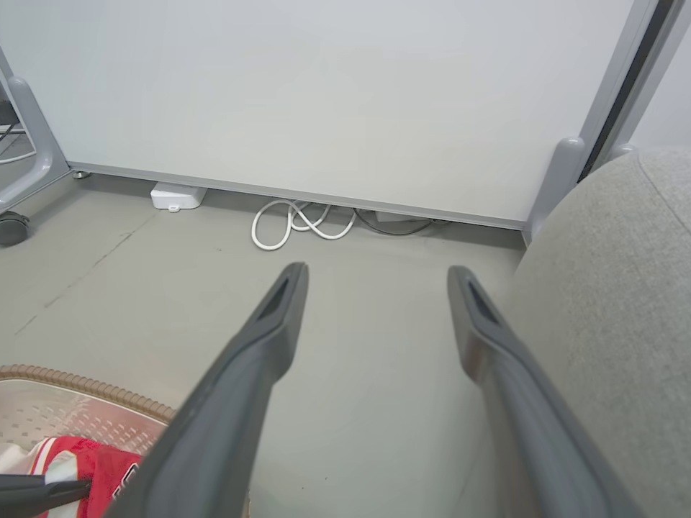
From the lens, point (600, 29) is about 40cm away.
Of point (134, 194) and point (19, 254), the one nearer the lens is point (19, 254).
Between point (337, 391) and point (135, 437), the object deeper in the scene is point (337, 391).
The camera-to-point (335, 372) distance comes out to 48cm.
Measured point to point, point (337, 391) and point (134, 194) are 65cm apart.
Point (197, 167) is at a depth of 70cm.
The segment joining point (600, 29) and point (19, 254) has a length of 99cm.
